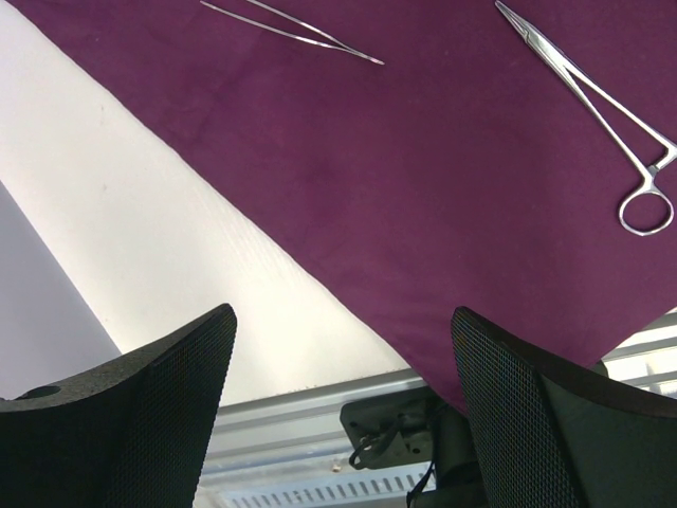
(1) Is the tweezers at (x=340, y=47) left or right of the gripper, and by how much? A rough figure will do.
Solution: 3 mm left
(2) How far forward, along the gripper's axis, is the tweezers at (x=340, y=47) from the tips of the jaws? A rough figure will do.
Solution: 151 mm
